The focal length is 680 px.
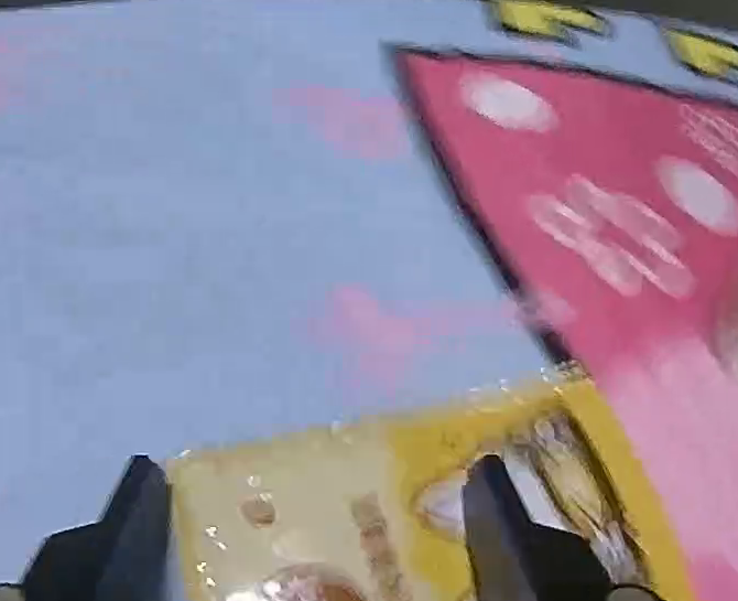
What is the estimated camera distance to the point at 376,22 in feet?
0.767

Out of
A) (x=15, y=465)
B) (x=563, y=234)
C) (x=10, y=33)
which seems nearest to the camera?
(x=15, y=465)

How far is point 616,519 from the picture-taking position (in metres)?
0.127

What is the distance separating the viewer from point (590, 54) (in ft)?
0.797

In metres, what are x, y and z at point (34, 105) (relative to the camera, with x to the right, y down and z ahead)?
(-0.102, -0.060, 0.183)

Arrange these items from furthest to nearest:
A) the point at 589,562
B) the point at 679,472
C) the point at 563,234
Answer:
the point at 563,234 → the point at 679,472 → the point at 589,562

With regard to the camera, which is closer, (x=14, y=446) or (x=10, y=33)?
(x=14, y=446)

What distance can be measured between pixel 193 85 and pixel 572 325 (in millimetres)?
132

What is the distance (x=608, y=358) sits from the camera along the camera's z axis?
15.6 centimetres

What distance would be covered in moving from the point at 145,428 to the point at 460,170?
11.2 cm

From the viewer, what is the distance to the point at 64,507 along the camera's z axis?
116 millimetres

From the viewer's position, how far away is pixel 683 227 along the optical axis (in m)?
0.190

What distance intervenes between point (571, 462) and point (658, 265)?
7.2cm

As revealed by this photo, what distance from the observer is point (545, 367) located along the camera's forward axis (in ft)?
0.499

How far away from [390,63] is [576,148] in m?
0.067

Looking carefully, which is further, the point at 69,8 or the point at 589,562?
the point at 69,8

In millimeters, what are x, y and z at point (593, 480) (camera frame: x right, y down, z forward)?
(47, 37, 133)

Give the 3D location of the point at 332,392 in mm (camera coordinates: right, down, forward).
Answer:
(-8, 19, 141)

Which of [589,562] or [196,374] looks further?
[196,374]

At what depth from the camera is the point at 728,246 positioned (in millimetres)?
189

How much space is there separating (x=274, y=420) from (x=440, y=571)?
0.045 m

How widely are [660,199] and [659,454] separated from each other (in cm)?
8.8

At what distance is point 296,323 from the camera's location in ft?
0.493
